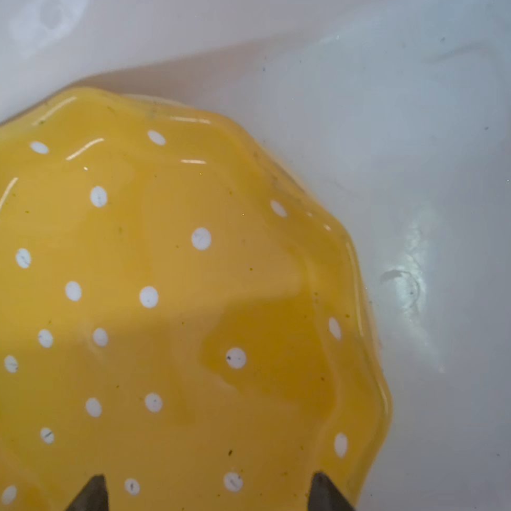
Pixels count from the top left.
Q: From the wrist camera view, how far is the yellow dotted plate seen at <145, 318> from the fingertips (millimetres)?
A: 69
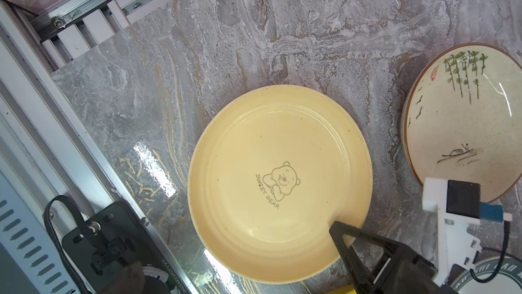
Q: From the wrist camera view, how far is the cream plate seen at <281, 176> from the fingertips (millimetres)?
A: 212
